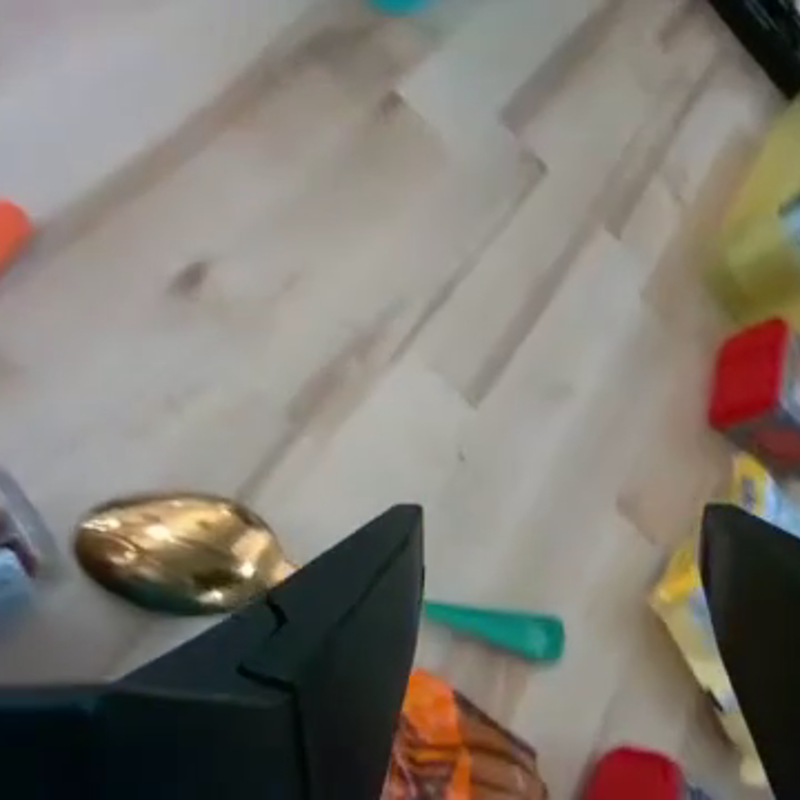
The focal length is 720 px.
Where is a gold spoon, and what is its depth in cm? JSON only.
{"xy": [178, 552], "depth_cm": 23.9}
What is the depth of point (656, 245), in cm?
44.7
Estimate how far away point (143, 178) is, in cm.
28.3
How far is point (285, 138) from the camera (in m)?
0.324
